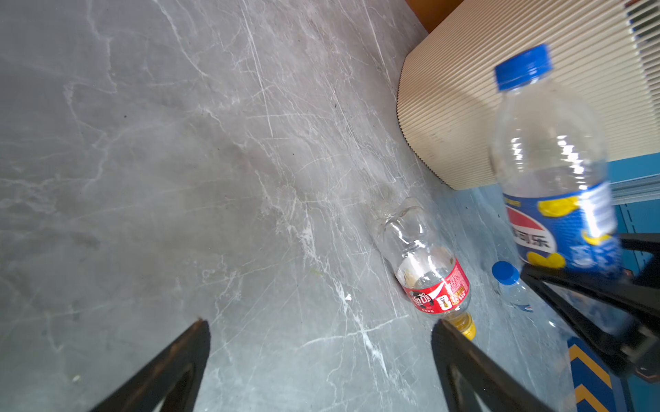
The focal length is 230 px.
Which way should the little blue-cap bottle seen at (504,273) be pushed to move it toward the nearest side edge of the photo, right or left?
right
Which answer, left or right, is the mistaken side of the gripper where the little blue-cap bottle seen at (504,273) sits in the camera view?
left
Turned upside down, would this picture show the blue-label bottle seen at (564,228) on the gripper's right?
no
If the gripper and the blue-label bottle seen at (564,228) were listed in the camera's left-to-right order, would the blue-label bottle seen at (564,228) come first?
no
